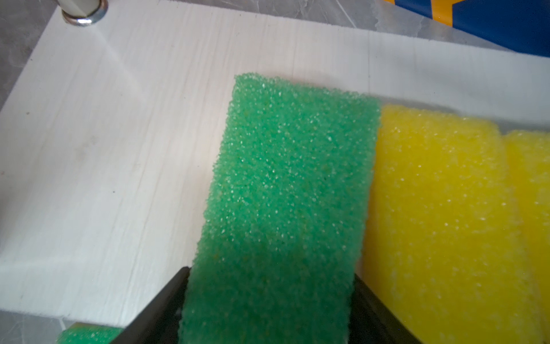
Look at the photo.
Prompt: What's the distance from my viewpoint to the spot at (261, 82)? Give it in cm.
Response: 9.1 cm.

Prompt: Which one is more distant from the lens: the spot at (227, 42) or the spot at (448, 235)?
Response: The spot at (227, 42).

Prompt: Along the viewing direction, how far away is the spot at (412, 56)? Give it in cm.
Response: 14.4 cm.

Prompt: distance from camera to the spot at (404, 150)? Give it in cm.
Response: 10.5 cm.

Prompt: What depth would a depth sensor at the camera report for the spot at (90, 177)? Give it in cm.
Response: 11.2 cm.

Prompt: Along the viewing direction, how far away is the spot at (155, 267)? Give it in cm.
Response: 10.2 cm.

Prompt: Work out how far the spot at (412, 56) is from the spot at (90, 177). Give it in cm.
Response: 22.9 cm.

